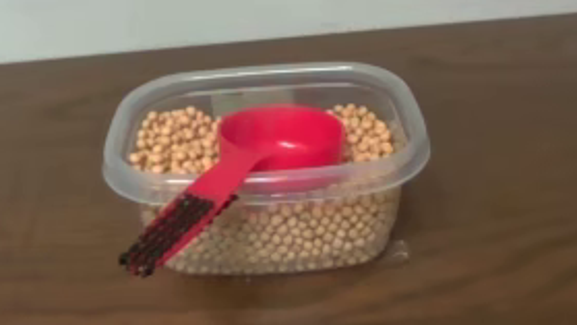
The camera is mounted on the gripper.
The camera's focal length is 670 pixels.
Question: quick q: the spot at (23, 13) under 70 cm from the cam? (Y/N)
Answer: Y

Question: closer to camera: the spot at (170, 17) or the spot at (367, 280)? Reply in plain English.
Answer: Of the spot at (170, 17) and the spot at (367, 280), the one in front from the camera's view is the spot at (367, 280).

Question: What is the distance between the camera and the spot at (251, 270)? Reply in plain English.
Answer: Measured from the camera, the spot at (251, 270) is 34.4 cm away.

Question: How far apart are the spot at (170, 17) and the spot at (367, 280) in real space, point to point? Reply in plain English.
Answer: The spot at (170, 17) and the spot at (367, 280) are 34.5 cm apart.

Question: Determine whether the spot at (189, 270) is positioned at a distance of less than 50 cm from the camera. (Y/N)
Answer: Y

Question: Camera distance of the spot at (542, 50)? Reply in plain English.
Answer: The spot at (542, 50) appears at a camera distance of 57.0 cm.

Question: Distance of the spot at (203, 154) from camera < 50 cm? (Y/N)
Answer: Y

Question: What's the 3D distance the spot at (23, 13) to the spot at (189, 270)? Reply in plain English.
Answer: The spot at (23, 13) and the spot at (189, 270) sit about 34.8 cm from each other.

